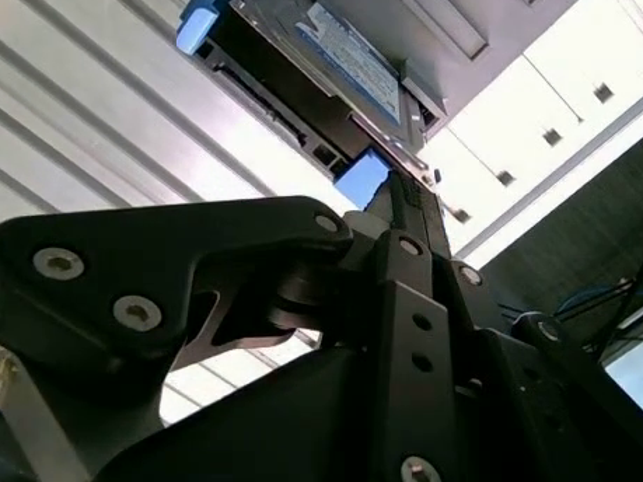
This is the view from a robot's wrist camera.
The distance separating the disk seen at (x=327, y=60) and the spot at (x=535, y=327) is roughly 14.4 cm.
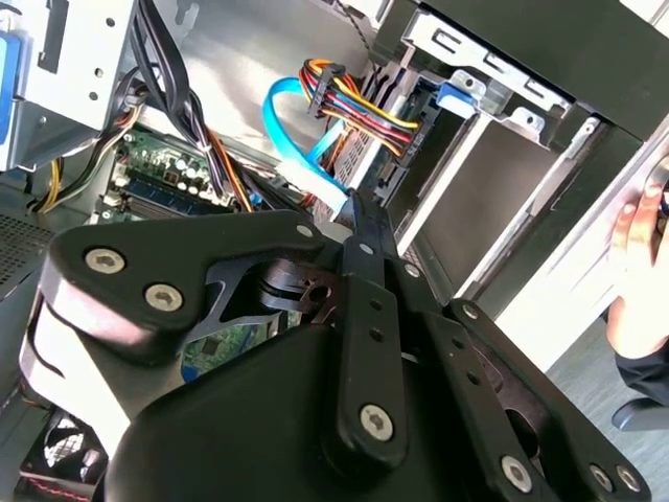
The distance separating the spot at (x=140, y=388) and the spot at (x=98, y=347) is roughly 1.1 cm.
